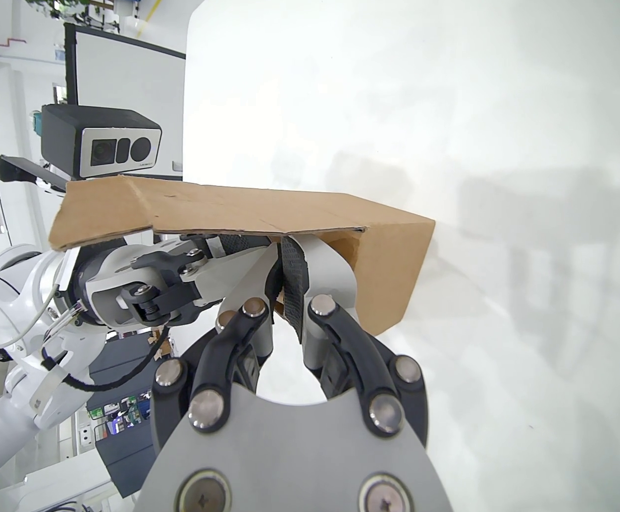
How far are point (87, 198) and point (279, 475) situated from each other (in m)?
0.091

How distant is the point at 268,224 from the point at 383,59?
17.0 centimetres

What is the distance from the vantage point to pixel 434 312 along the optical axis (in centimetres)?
16.5

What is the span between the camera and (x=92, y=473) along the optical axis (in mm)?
3683

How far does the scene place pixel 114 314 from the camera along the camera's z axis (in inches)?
5.76

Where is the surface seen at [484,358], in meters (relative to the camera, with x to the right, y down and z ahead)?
(0.108, 0.063, 0.145)

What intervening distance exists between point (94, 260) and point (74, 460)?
6.540 metres

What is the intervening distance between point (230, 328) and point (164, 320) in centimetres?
8.6

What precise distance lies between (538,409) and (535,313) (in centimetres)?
5.6

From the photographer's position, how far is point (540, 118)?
4.28 inches

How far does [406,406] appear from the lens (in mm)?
64

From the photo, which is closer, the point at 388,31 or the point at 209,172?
the point at 388,31

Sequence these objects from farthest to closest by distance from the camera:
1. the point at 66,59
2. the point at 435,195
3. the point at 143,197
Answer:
the point at 66,59
the point at 435,195
the point at 143,197

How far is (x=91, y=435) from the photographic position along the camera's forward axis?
3910 mm

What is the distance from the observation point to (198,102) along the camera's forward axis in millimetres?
415

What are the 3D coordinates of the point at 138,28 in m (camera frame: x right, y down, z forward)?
(-2.674, -3.538, 3.150)

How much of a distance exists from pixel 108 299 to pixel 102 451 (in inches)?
210.16

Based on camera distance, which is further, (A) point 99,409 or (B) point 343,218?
(A) point 99,409

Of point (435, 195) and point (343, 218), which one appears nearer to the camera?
point (343, 218)

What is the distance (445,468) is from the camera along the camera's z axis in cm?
17.1

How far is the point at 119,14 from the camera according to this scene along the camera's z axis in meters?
2.964

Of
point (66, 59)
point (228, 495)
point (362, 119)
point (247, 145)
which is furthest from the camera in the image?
point (66, 59)

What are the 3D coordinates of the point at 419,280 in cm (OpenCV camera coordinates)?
(7.7, 1.7, 16.9)
